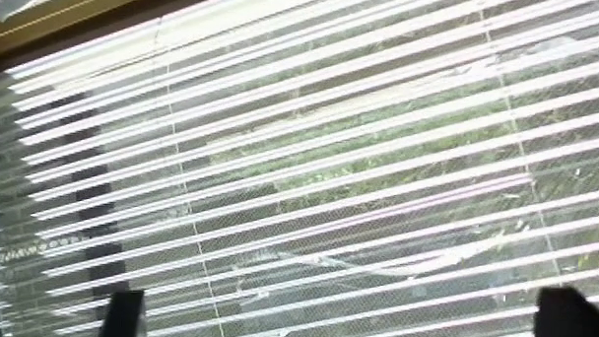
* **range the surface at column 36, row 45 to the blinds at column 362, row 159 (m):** 0.379
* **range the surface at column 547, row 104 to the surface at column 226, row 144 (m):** 0.300
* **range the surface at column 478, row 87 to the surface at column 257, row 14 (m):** 0.229
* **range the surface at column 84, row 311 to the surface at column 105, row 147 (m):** 0.182
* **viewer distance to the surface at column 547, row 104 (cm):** 66.9
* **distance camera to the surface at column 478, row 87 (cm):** 69.0
